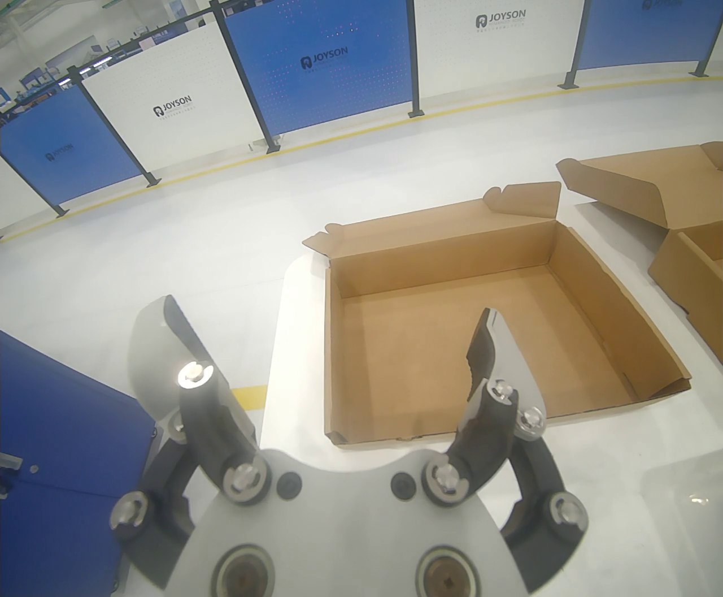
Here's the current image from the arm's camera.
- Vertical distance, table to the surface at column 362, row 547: 0.246 m
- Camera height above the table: 0.312 m
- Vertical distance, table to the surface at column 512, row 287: 0.000 m
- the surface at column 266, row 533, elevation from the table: 0.249 m
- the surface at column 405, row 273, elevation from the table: 0.026 m
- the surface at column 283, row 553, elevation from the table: 0.249 m
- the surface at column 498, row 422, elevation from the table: 0.226 m
